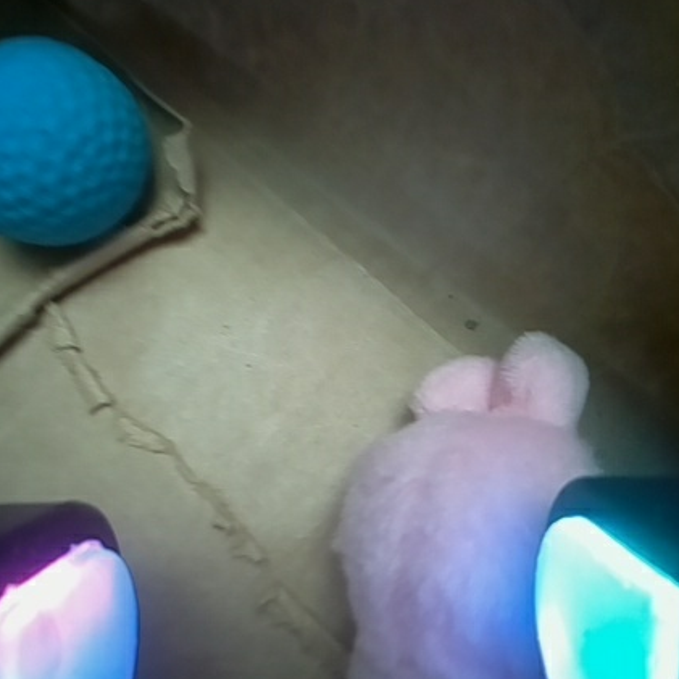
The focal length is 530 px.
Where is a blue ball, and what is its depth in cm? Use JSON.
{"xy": [47, 155], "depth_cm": 9.4}
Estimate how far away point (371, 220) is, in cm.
13.1
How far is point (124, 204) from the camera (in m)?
0.112
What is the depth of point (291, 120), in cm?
13.2
